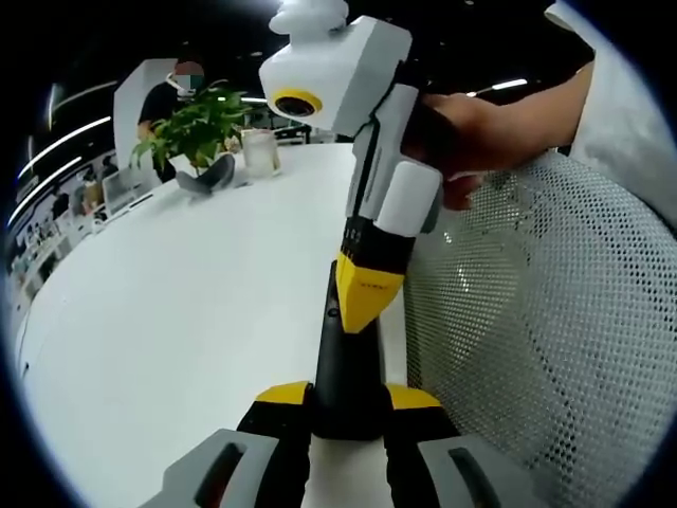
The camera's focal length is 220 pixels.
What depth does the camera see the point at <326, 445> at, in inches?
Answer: 3.8 in
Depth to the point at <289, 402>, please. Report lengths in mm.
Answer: 82 mm
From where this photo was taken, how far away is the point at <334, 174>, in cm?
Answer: 55.0 cm
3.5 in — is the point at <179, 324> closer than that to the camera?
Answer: no
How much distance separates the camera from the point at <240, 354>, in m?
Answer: 0.141 m
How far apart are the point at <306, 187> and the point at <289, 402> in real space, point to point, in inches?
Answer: 17.4 in
